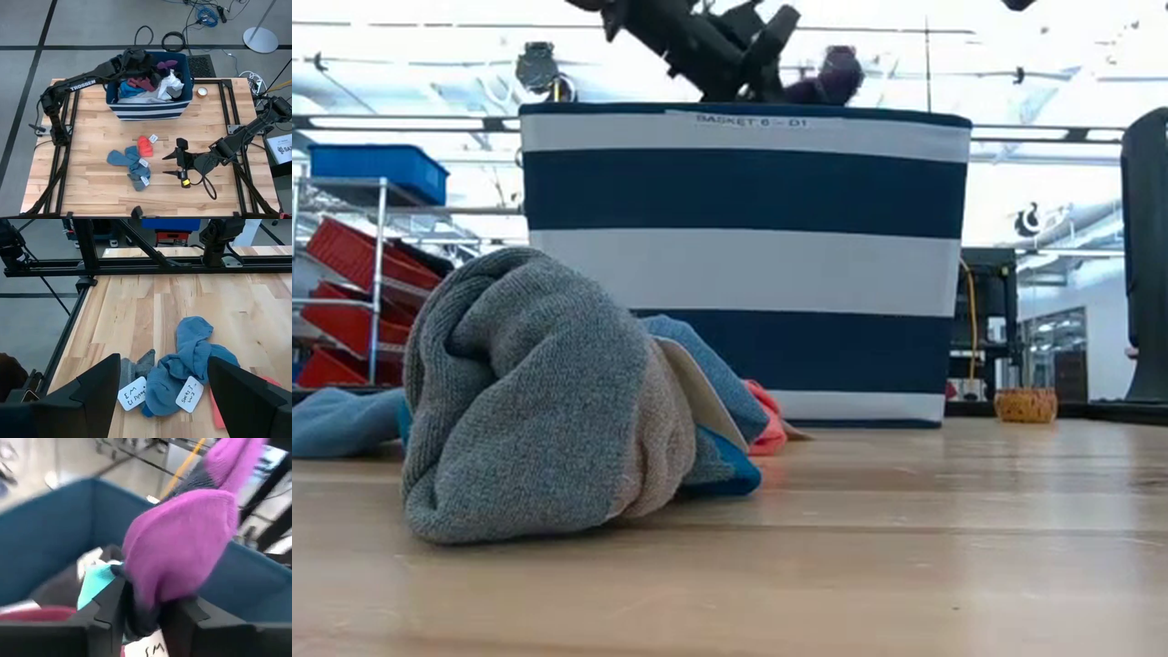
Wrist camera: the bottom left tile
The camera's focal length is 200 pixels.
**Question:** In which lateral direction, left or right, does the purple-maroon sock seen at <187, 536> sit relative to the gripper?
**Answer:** right

